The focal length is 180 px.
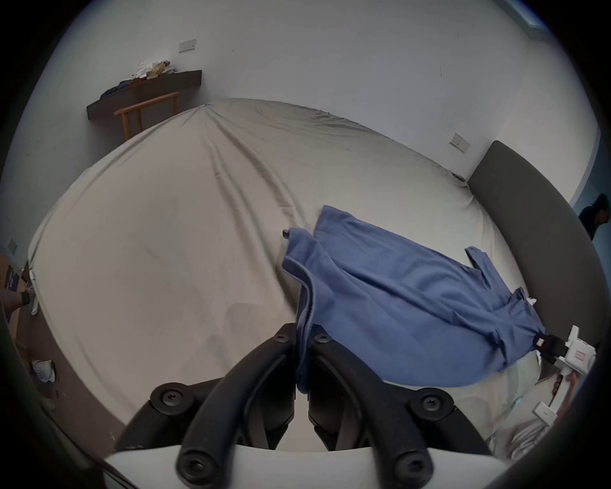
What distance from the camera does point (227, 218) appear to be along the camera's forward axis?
290 mm

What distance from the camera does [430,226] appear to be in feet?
1.430

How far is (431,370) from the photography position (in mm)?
169

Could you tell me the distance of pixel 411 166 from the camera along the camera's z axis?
2.432 ft

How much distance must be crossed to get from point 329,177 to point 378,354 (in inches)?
16.21

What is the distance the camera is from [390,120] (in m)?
0.952

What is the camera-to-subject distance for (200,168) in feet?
1.199

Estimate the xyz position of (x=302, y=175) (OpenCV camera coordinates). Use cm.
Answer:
(-0.8, -17.2, 42.6)

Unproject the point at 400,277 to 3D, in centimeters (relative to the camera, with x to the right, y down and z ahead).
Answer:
(15.4, 5.3, 26.6)

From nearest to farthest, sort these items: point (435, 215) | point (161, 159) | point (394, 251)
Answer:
point (394, 251)
point (161, 159)
point (435, 215)

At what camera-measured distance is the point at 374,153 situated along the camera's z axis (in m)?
0.688

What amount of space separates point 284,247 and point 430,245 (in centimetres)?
35.4

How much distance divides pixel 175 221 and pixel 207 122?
0.599m

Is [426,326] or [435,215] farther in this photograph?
[435,215]

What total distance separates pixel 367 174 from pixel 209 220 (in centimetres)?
46.7

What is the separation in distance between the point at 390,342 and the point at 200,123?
0.921 meters

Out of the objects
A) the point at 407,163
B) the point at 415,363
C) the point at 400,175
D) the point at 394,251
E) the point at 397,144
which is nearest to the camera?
the point at 415,363

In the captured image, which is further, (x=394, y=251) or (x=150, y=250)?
(x=394, y=251)

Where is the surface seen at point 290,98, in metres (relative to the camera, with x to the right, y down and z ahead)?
(-0.106, -1.000, 0.968)

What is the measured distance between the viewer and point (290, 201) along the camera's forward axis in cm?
35.3

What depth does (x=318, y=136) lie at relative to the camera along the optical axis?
653mm

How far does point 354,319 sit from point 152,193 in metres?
0.444

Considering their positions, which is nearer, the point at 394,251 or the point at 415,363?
the point at 415,363
